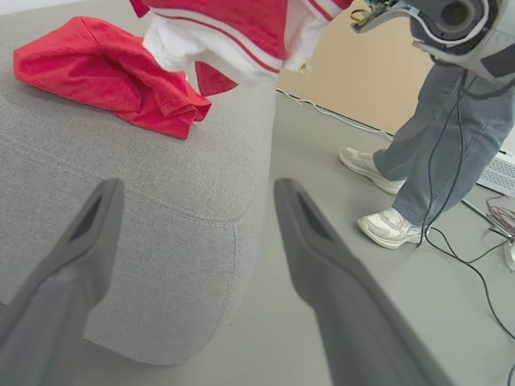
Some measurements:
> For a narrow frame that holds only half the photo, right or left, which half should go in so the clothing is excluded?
Right.
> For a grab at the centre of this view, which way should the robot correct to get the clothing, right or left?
Left.
